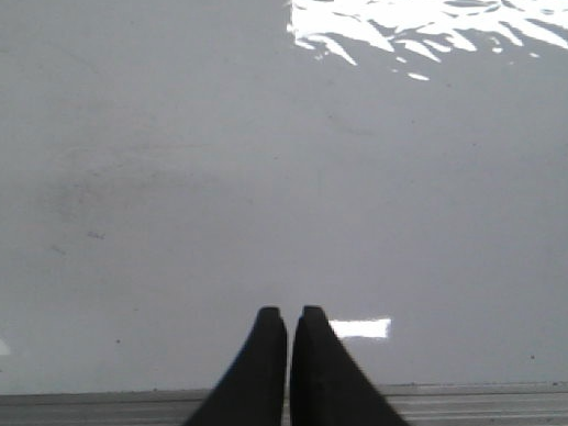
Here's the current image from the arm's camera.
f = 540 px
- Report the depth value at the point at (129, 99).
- 7.2 inches
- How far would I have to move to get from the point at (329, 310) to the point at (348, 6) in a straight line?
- 4.0 inches
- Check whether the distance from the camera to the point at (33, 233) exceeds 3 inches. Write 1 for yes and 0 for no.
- 1
